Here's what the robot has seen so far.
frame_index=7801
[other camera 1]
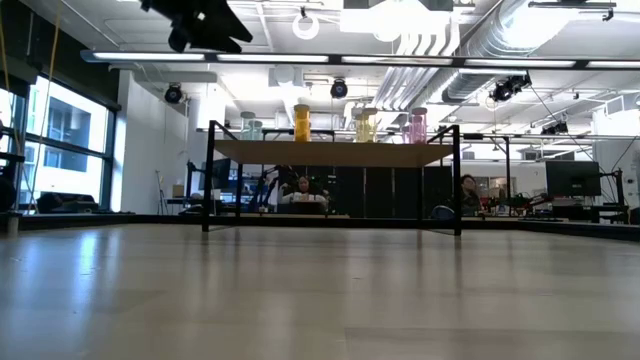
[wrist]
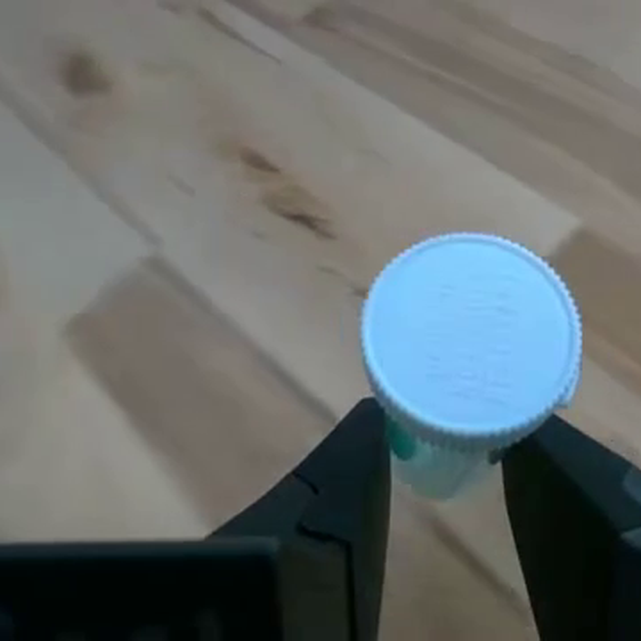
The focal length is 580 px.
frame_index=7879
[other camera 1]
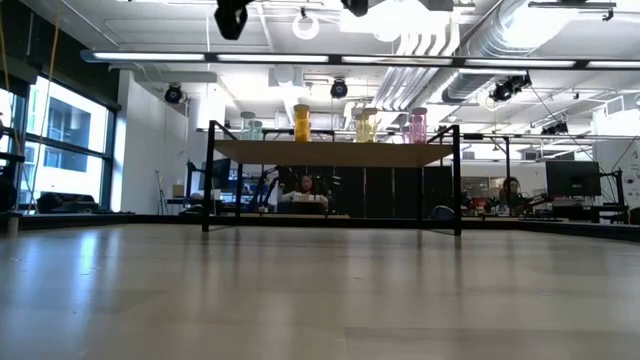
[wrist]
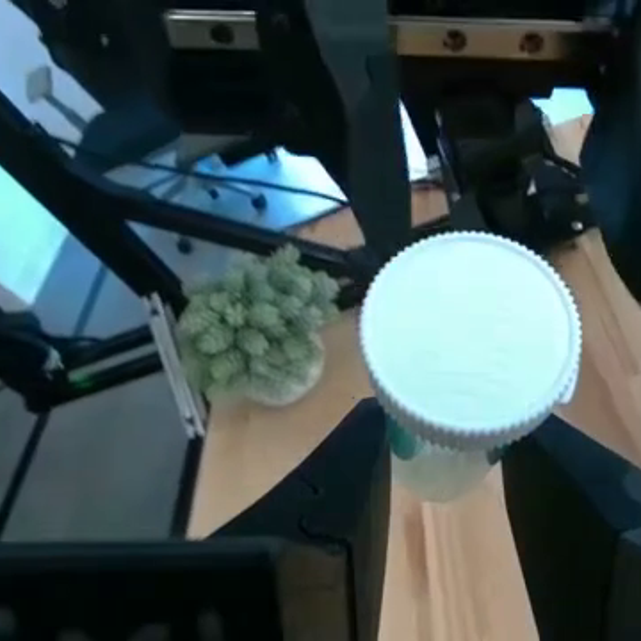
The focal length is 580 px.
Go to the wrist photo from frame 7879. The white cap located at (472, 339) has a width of 2.6cm.
